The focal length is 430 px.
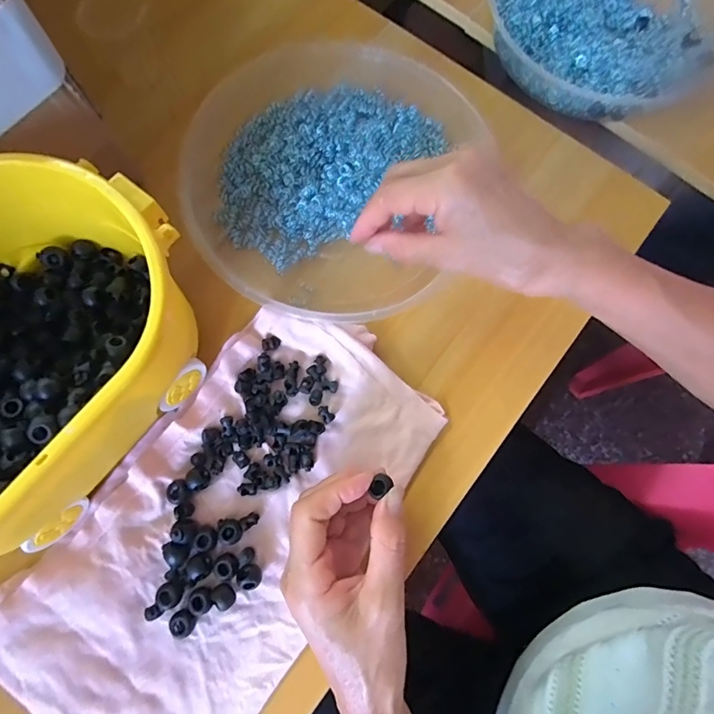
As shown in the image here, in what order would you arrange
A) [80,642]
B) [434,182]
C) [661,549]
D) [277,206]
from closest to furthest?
[434,182]
[80,642]
[277,206]
[661,549]

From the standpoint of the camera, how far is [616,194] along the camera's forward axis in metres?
0.38

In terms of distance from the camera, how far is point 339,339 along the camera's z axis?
12.04 inches

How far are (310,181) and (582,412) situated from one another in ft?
2.49

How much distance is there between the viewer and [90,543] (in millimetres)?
280

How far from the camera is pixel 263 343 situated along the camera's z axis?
31.2cm

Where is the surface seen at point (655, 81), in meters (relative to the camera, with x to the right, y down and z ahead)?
(0.255, -0.236, 0.368)

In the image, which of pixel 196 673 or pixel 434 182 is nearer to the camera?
pixel 434 182

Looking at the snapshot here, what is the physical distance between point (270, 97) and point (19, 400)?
11.93 inches

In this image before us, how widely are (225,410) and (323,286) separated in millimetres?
120

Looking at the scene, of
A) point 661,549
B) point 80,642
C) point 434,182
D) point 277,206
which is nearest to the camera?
point 434,182

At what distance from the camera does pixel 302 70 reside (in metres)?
0.37

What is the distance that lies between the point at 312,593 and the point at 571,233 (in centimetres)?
23.9

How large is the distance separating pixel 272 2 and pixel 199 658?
54.2 cm

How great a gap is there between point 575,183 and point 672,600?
354mm

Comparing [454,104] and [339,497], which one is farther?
[454,104]

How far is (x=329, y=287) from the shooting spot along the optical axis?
1.112 feet

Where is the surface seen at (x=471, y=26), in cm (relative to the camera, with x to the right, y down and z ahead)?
(10.9, -31.4, 41.0)

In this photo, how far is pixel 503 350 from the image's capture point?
323 millimetres

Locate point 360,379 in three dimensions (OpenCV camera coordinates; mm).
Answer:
(2, 16, 306)

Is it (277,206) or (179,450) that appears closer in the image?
(179,450)

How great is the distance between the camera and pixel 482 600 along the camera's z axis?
45.4cm

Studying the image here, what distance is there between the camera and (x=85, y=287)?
0.948ft
